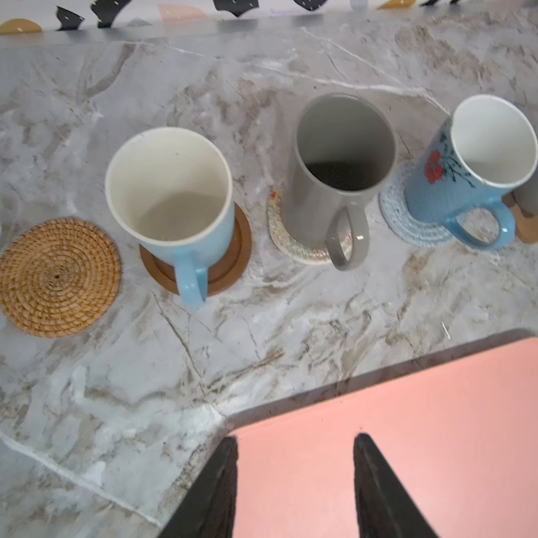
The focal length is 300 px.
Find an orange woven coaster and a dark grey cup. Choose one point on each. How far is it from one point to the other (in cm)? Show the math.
Orange woven coaster: at (56, 283), depth ≈ 28.5 cm
Dark grey cup: at (343, 152), depth ≈ 27.7 cm
Gap in the image plane ≈ 29.2 cm
Depth gap = 28.5 - 27.7 = 0.8 cm
Distance = √(gap in the image plane² + depth gap²) = √(29.2² + 0.8²) = 29.2 cm
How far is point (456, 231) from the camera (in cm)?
31.3
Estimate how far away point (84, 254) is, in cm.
29.4
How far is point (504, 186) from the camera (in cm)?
24.8
